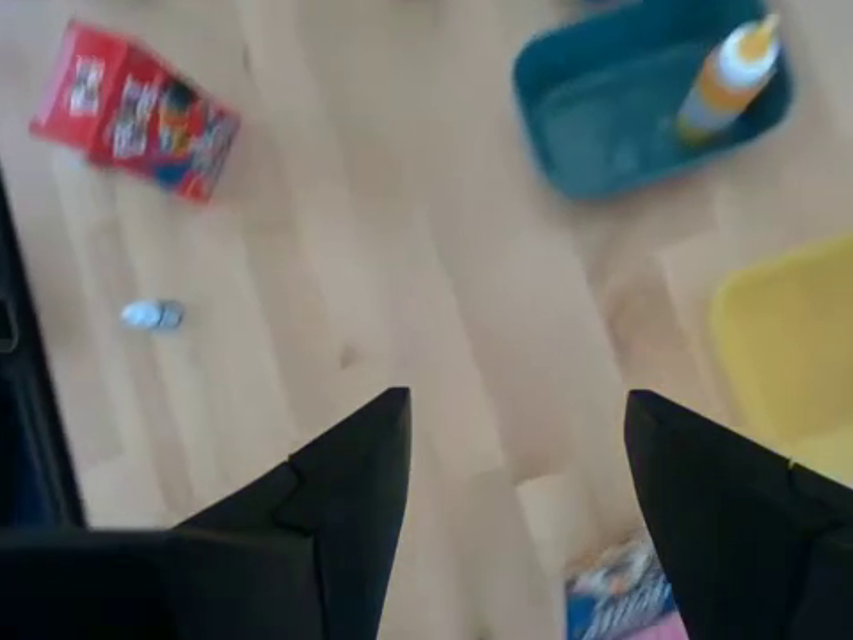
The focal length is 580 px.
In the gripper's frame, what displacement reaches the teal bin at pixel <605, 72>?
8.2 centimeters right / 7.5 centimeters up / 33.9 centimeters forward.
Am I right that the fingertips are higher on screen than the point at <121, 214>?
No.
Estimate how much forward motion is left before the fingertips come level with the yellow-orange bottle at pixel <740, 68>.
~22.9 centimeters.
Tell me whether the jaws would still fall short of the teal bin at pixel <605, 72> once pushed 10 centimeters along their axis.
Yes.
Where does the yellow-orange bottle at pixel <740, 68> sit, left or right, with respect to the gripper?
Right.
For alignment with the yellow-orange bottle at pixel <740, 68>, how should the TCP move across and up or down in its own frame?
12.9 centimeters right / 7.2 centimeters up.
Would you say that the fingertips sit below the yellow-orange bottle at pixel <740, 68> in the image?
Yes.
